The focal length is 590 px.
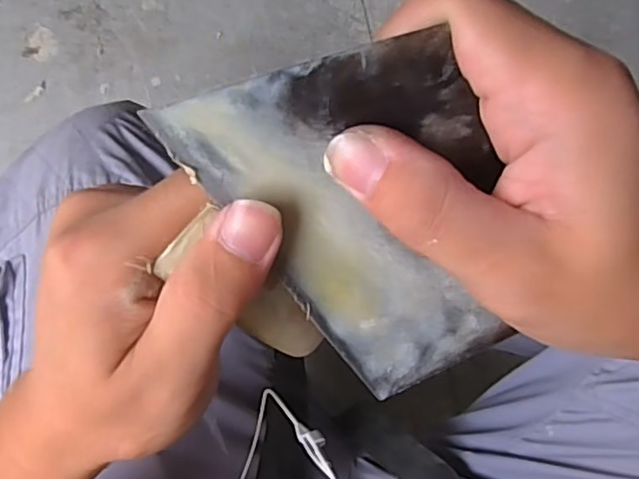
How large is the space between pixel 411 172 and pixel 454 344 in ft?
0.289

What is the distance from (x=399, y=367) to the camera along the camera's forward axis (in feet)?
0.701

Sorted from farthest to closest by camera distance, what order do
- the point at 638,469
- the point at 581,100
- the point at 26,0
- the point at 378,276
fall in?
the point at 26,0, the point at 638,469, the point at 378,276, the point at 581,100

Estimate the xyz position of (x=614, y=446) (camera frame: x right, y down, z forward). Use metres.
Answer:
(0.167, 0.118, 0.333)

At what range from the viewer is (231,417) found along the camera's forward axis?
37.1cm

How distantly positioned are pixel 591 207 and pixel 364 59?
0.215 ft

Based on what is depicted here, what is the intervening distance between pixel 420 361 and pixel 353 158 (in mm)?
94

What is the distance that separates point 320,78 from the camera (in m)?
0.145

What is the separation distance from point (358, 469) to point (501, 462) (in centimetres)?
9.9

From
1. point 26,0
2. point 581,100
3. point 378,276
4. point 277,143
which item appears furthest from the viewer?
point 26,0

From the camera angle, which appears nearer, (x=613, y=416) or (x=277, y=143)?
(x=277, y=143)

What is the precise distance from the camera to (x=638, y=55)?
0.707 m

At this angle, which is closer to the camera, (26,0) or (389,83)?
(389,83)

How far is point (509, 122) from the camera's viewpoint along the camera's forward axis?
0.468ft

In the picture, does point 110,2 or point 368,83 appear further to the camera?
point 110,2

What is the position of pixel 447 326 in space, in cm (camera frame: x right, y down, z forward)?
(4.5, 3.0, 20.5)

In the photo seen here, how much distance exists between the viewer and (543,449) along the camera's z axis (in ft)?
1.193

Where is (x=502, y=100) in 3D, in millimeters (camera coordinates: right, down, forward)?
(44, -33, 140)

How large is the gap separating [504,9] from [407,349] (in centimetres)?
11.9

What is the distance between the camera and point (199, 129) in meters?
0.149

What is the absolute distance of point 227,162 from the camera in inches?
6.11

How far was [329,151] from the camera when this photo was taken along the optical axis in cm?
15.4
